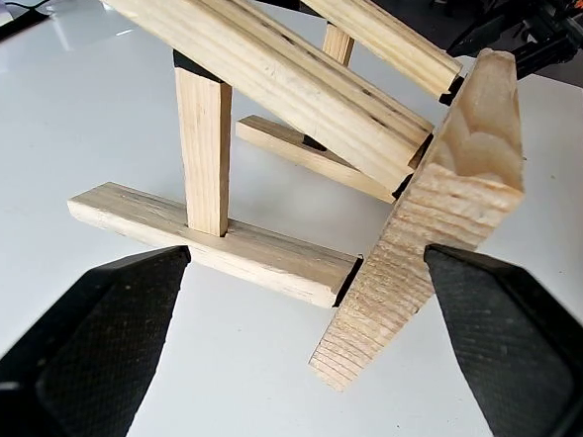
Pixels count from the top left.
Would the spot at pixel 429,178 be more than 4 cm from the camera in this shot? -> yes
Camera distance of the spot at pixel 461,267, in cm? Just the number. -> 7.7
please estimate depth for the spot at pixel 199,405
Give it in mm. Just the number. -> 182
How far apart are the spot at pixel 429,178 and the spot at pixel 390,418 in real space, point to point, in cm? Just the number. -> 16.7
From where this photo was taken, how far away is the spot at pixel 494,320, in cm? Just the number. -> 6.4
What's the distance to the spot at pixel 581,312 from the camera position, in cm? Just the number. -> 23.7
